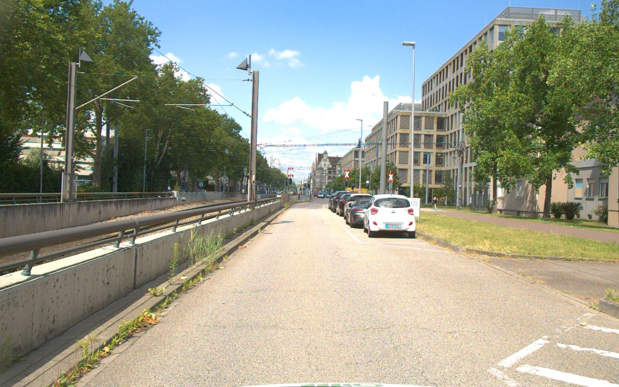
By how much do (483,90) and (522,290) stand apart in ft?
140

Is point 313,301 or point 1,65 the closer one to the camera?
point 313,301

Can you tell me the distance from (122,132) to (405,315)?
68.1m

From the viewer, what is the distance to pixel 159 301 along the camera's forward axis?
685 centimetres

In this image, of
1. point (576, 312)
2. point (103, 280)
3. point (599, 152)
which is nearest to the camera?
point (103, 280)

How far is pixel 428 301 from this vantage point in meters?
7.63

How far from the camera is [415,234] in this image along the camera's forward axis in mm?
18529

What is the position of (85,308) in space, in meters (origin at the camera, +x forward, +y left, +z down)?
(5.68, 2.50, 1.22)

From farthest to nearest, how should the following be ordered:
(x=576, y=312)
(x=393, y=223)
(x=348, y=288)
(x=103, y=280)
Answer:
1. (x=393, y=223)
2. (x=348, y=288)
3. (x=576, y=312)
4. (x=103, y=280)

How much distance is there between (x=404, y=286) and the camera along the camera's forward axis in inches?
345

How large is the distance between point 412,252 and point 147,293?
8.62 meters

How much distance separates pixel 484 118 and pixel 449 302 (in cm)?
4057

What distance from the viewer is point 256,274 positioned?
32.3 feet

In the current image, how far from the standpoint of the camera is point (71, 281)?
5.29 metres

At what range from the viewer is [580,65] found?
2884cm

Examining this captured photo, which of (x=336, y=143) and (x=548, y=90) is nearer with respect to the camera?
(x=548, y=90)

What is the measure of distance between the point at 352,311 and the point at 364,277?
275cm

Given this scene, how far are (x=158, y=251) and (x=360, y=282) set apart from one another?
11.4 feet

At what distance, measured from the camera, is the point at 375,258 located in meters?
12.5

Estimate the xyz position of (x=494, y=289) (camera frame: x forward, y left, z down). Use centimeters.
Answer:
(868, -300, 157)

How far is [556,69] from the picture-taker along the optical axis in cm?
2930

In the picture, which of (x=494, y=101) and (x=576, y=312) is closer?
(x=576, y=312)

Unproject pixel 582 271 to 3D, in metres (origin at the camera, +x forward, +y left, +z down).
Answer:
(10.95, -5.64, 1.62)
